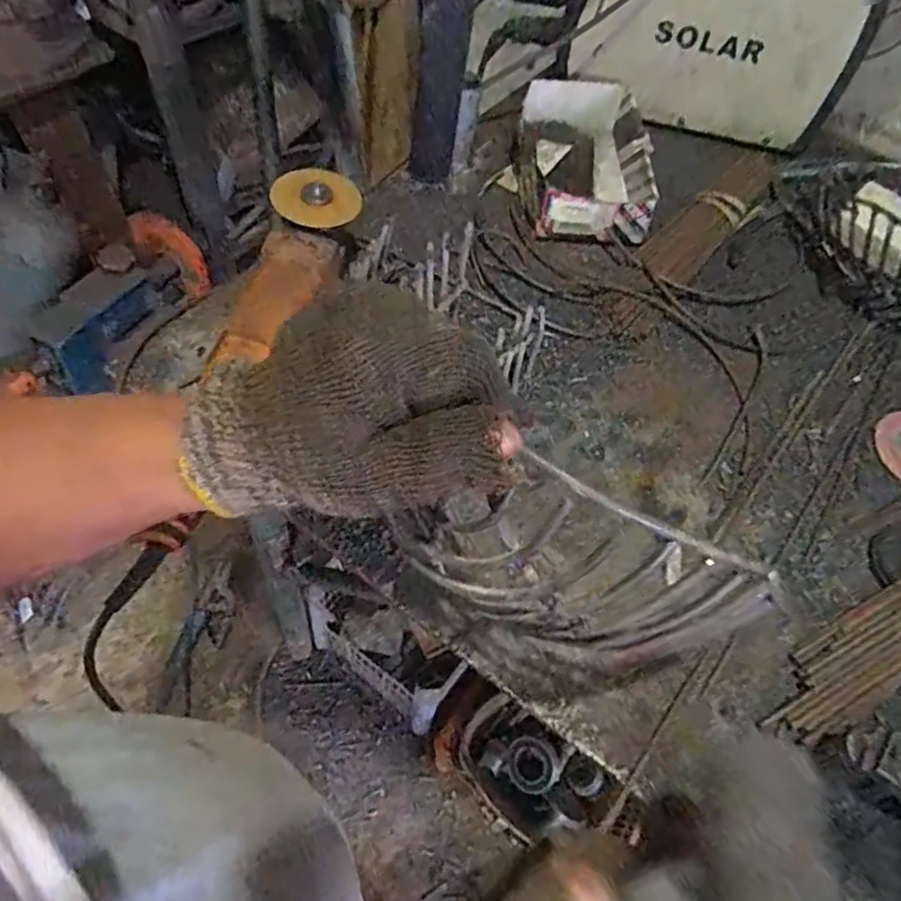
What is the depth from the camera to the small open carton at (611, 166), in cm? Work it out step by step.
Edge pixels: (586, 80), (586, 238)
Physical span parallel to the image plane ~ 19.1 cm
Span in pixels = 238 - 80 = 158 px
Focal length ~ 650 px
Depth = focal length * physical span / span in pixels = 650 * 19.1 / 158 = 78.6 cm
